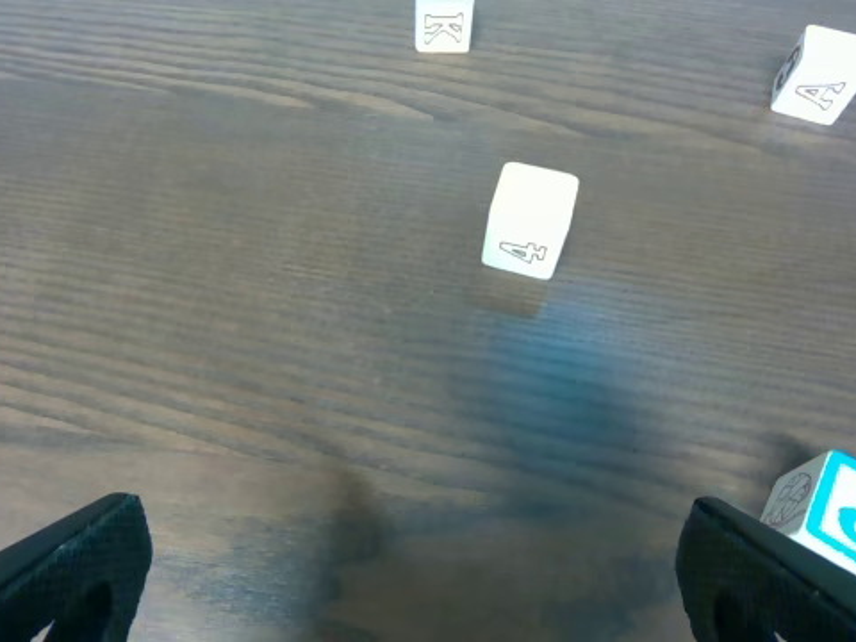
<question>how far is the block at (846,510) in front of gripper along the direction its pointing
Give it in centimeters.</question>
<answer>4.8 centimeters</answer>
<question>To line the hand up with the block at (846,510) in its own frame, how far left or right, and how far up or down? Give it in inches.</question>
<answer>4.7 inches right, then 1.7 inches down</answer>
